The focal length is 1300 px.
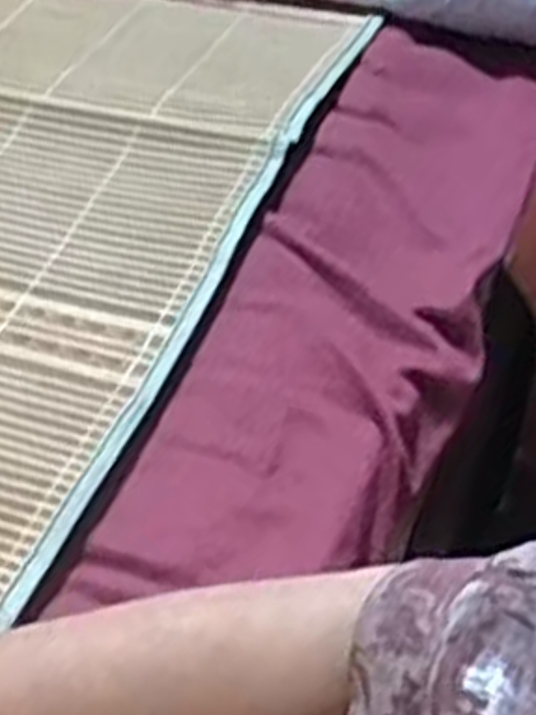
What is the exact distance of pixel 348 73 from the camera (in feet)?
2.483

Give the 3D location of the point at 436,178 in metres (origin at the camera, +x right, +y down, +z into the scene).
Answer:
(0.092, -0.098, 0.712)

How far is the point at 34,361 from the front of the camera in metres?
0.593

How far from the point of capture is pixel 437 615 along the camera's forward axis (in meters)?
0.357

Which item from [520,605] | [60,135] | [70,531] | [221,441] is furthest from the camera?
[60,135]

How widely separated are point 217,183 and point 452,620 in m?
0.376

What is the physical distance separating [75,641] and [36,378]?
203 millimetres

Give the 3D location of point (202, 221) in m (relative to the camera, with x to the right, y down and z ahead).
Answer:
(-0.033, -0.069, 0.653)

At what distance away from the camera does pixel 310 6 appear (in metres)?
0.816

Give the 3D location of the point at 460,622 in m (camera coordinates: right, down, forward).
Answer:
(0.049, 0.067, 0.339)

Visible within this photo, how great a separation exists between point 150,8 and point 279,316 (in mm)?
298

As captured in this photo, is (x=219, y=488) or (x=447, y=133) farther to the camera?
(x=447, y=133)

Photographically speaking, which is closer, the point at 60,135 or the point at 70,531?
the point at 70,531

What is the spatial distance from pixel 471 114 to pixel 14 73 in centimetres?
27.5

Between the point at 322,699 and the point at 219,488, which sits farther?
the point at 219,488

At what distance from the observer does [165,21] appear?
81.1 cm

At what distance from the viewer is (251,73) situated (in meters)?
0.759

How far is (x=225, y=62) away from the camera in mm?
769

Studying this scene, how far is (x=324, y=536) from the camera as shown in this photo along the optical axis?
0.556m

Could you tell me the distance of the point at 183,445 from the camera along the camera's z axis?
57.6cm

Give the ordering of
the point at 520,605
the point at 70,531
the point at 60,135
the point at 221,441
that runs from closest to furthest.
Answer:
the point at 520,605 → the point at 70,531 → the point at 221,441 → the point at 60,135

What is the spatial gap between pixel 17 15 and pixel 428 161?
0.965 feet

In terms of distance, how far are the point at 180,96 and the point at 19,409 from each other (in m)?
0.249
